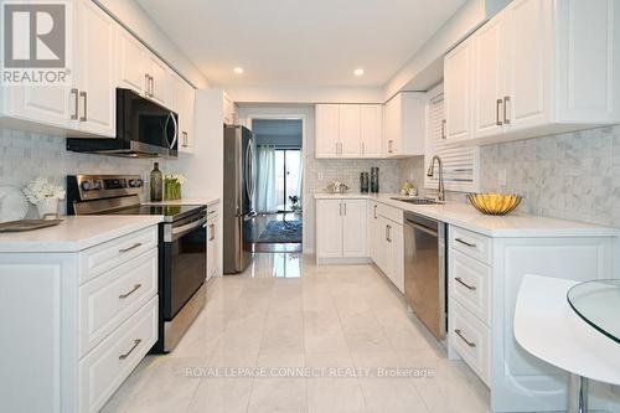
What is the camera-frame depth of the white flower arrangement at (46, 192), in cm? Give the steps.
Edges: (22, 191), (65, 191)
True size parallel to the image plane ≈ 23.2 cm
Size in pixels = 65 - 22 = 43 px
Focal length ≈ 380 px
Depth = focal length × true size / size in pixels = 380 × 23.2 / 43 = 205.0 cm
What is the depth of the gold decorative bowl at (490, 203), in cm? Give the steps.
Edges: (466, 197), (522, 201)
True size parallel to the image plane ≈ 35.3 cm
Size in pixels = √((522 - 466)² + (201 - 197)²) = 56 px
Depth = focal length × true size / size in pixels = 380 × 35.3 / 56 = 239.5 cm
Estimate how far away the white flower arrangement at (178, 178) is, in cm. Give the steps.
Edges: (165, 174), (186, 181)
True size parallel to the image plane ≈ 23.2 cm
Size in pixels = √((186 - 165)² + (181 - 174)²) = 22 px
Depth = focal length × true size / size in pixels = 380 × 23.2 / 22 = 400.7 cm
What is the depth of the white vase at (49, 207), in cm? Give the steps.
Edges: (48, 197), (48, 218)
True size parallel to the image plane ≈ 11.7 cm
Size in pixels = 218 - 197 = 21 px
Depth = focal length × true size / size in pixels = 380 × 11.7 / 21 = 211.7 cm
